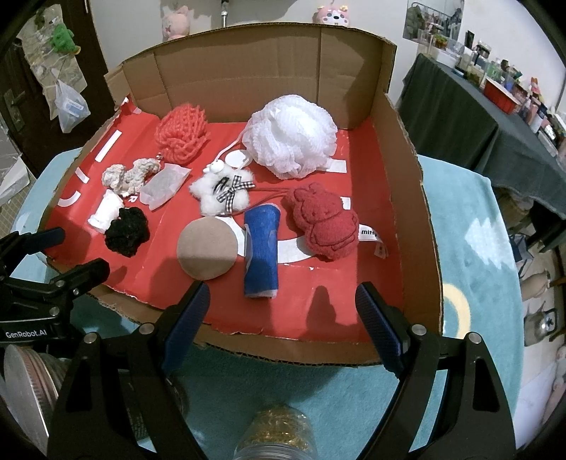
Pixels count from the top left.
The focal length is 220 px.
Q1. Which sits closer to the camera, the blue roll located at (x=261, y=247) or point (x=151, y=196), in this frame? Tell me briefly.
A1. Pretty sure it's the blue roll located at (x=261, y=247).

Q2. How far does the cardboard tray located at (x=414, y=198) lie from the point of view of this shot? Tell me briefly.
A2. I'd say 124 mm.

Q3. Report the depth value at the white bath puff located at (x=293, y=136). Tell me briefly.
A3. About 177 mm from the camera.

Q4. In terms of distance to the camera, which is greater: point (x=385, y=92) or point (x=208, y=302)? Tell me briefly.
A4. Point (x=385, y=92) is further.

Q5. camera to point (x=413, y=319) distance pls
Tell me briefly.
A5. That's 101 mm.

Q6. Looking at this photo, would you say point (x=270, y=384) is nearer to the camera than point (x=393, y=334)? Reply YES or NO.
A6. NO

